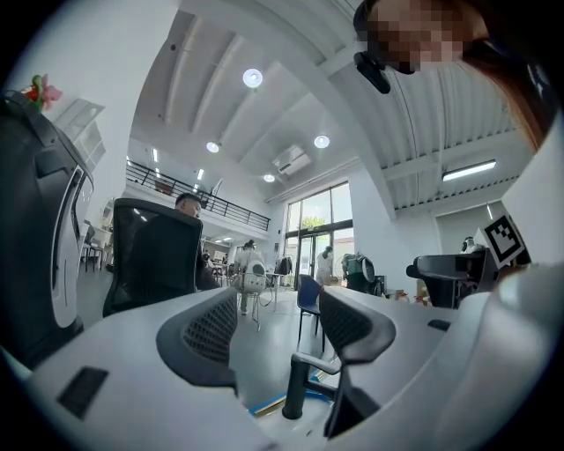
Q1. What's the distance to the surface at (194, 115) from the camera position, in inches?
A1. 164.0 in

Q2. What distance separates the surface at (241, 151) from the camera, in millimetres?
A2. 5982 mm

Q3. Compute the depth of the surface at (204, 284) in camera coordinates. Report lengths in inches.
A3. 26.1 in

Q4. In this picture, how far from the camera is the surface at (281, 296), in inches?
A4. 159.1 in

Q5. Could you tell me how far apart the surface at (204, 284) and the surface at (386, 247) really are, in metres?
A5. 4.405 m

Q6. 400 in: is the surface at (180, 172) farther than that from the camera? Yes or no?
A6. no

